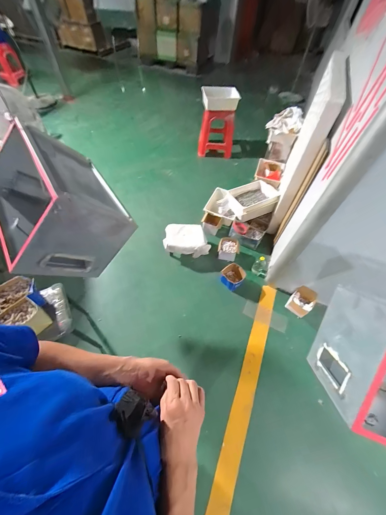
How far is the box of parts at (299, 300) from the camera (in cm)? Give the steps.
Edges: (311, 289), (293, 313)
Real size ≈ 20.8 cm
Apparent size = √((311 - 293)² + (313 - 289)²) = 30 px
Focal length ≈ 210 px
Distance from the camera = focal length · real size / apparent size = 210 · 20.8 / 30 = 145.6 cm
